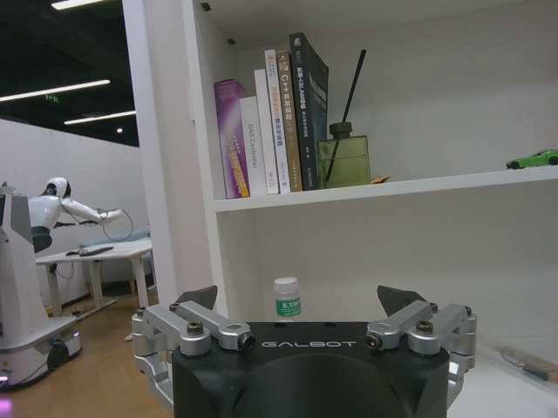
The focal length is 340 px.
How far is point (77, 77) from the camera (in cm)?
613.4
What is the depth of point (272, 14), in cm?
61.6
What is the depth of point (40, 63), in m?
5.853
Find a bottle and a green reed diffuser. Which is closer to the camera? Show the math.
Bottle: pixel (285, 286), depth ≈ 55.2 cm
Green reed diffuser: pixel (343, 154), depth ≈ 61.3 cm
Comparison: 55.2 < 61.3
Closer to the camera: bottle
